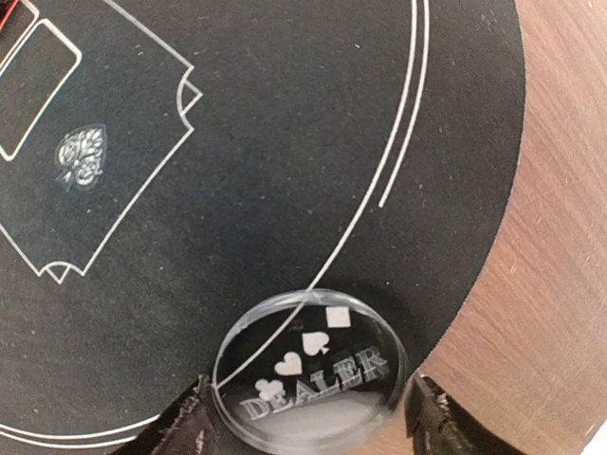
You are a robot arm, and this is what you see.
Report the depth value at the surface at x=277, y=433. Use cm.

8.9 centimetres.

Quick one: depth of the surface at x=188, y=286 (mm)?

91 millimetres.

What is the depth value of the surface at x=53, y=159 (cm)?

8.1 centimetres.

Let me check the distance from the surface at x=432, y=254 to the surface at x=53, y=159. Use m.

0.129 metres.

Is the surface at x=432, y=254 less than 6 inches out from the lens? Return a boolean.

True

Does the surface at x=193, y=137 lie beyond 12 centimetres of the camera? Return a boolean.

False

